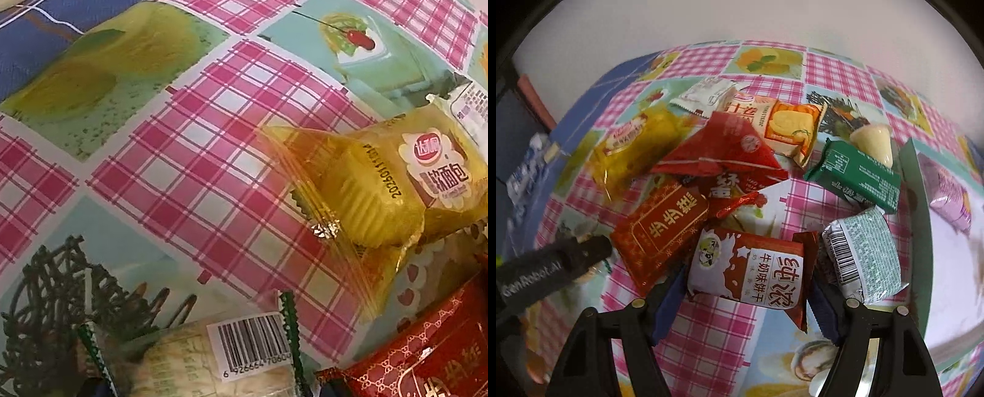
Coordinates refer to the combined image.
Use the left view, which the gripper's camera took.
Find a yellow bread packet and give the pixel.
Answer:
(385, 178)

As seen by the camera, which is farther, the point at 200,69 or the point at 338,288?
the point at 200,69

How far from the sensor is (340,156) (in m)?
0.117

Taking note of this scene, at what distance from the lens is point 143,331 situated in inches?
4.54

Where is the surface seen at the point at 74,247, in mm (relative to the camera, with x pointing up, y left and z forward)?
(-16, 62, 123)

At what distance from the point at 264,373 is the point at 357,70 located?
0.573 feet

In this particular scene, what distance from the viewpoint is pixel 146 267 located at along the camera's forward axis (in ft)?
0.412

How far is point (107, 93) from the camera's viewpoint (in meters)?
0.157

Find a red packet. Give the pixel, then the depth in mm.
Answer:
[433, 386], 116 mm

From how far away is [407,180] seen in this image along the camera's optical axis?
11.1cm

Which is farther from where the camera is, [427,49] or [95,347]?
[427,49]

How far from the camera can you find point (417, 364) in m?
0.118

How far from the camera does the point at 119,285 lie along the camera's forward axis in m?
0.121

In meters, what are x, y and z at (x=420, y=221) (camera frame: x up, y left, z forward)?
(-0.005, -0.057, 0.109)

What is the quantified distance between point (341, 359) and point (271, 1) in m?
0.214

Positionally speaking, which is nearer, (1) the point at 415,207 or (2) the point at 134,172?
(1) the point at 415,207

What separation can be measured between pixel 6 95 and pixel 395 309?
0.206m

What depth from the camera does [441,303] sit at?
141 millimetres

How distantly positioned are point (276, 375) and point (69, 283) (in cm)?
7.9
